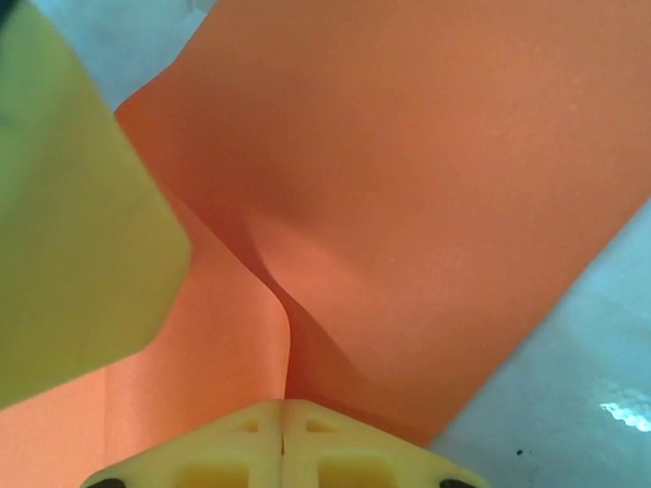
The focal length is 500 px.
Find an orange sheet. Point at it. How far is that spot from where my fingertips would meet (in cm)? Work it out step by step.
Where the fingertips would meet: at (286, 425), depth ≈ 9.3 cm
Orange sheet: at (413, 120), depth ≈ 9.5 cm
Forward = object depth - fingertip depth = 9.5 - 9.3 = 0.2 cm
Right of the fingertips ≈ 2.4 cm
Down from the fingertips ≈ -5.7 cm
Total distance = √(forward² + right² + down²) = √(0.2² + 2.4² + (-5.7)²) = 6.2 cm
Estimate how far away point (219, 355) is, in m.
0.10
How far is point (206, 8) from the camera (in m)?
0.12
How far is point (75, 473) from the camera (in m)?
0.11
